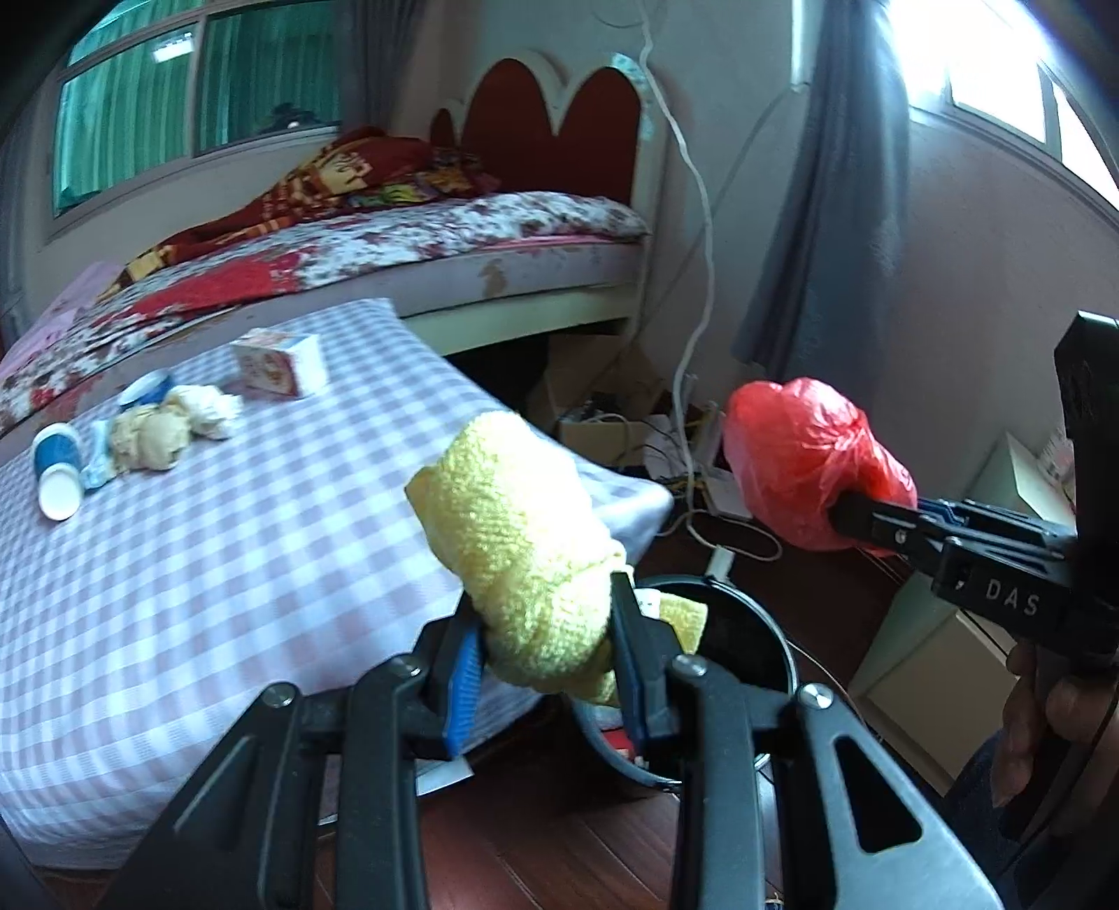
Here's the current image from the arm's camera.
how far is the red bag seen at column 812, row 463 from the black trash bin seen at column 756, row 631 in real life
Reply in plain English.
From the black trash bin to the red bag it is 35.8 cm.

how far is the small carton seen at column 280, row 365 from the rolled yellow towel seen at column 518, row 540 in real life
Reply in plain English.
From the rolled yellow towel to the small carton it is 33.2 cm.

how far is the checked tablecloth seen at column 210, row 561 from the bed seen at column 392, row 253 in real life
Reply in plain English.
From the bed to the checked tablecloth it is 59.2 cm.

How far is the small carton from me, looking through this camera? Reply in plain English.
Seen from the camera, the small carton lies at a depth of 31.6 cm.

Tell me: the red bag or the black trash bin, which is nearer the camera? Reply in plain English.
Weighing the red bag against the black trash bin for camera distance, the nearer is the red bag.

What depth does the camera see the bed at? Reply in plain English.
From the viewpoint of this photo, the bed is 60.8 cm away.

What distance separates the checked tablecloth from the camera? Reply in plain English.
The range from the camera to the checked tablecloth is 19.5 cm.

